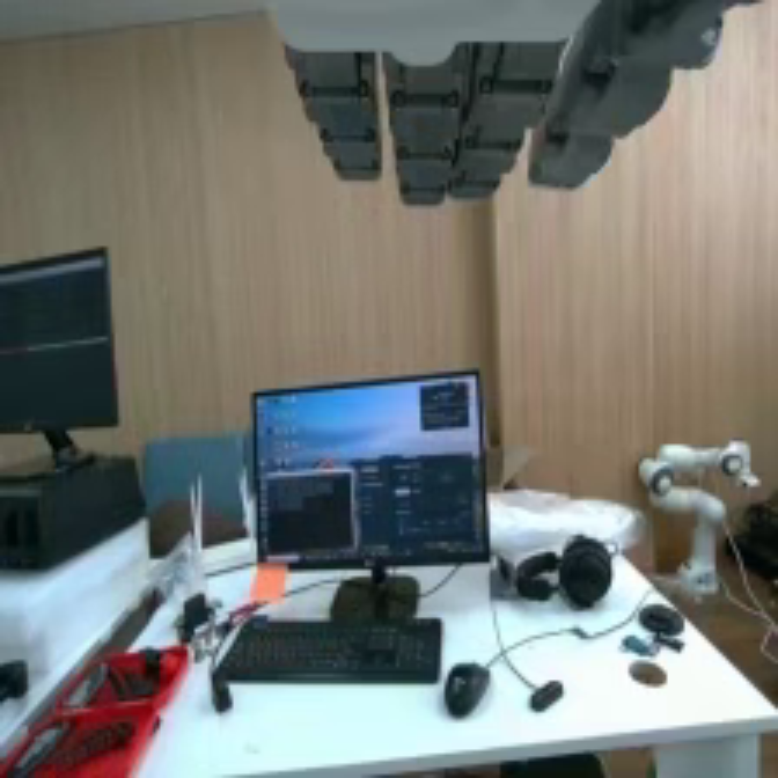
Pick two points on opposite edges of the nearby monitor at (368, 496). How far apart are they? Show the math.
Real size ≈ 53.1 cm
Edge pixels: (259, 502), (485, 490)
Size in the image = √((485 - 259)² + (502 - 490)²) = 226 px
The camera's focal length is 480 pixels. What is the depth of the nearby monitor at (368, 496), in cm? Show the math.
Distance = focal length × real size / size in the image = 480 × 53.1 / 226 = 112.8 cm
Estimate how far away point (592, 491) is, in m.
2.645
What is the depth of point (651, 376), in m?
2.635
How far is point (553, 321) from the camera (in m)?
2.570
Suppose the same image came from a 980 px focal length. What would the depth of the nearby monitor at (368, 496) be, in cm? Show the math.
Distance = focal length × real size / size in the image = 980 × 53.1 / 226 = 230.3 cm
